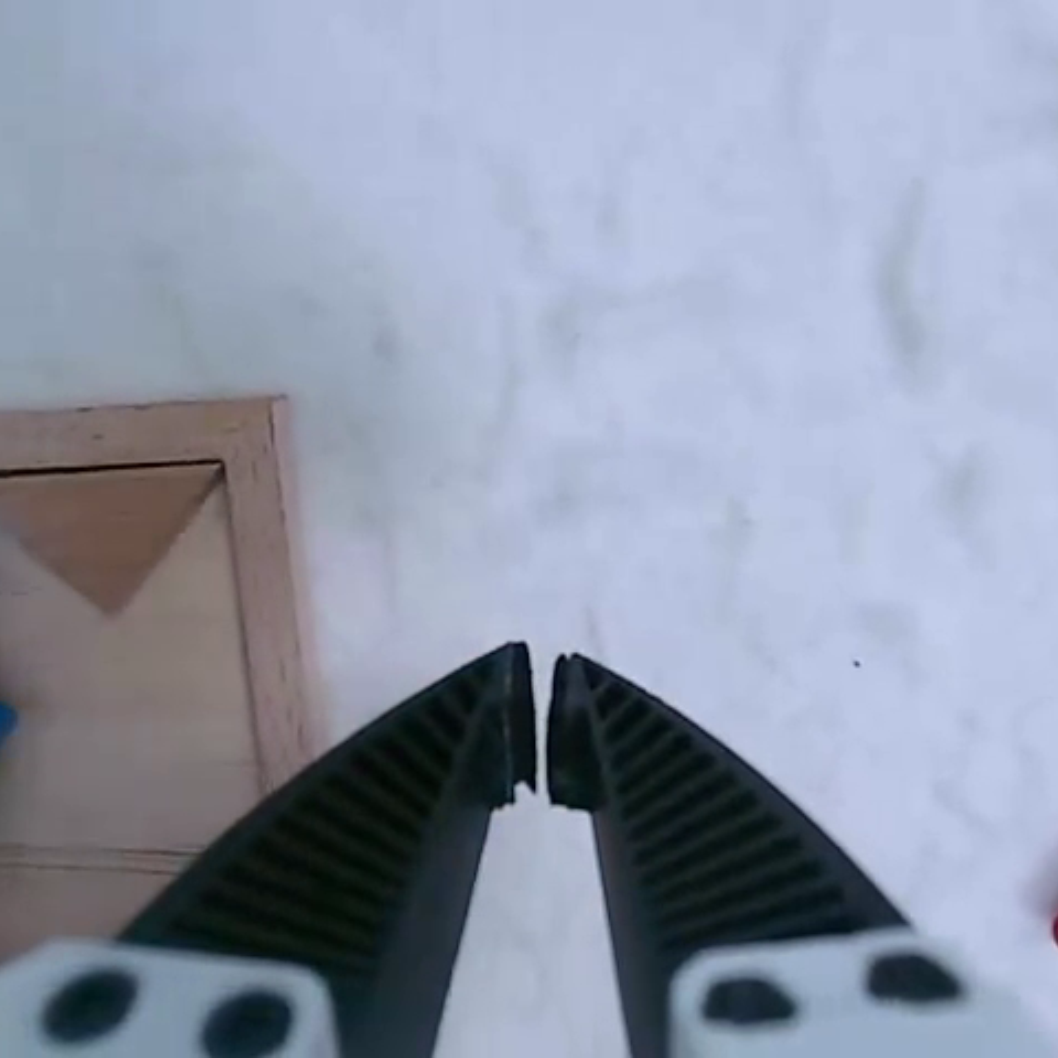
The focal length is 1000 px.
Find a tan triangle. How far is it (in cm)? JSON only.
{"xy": [100, 527], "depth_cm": 17.5}
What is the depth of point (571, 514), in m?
0.166
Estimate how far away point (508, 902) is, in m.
0.187
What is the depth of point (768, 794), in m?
0.101
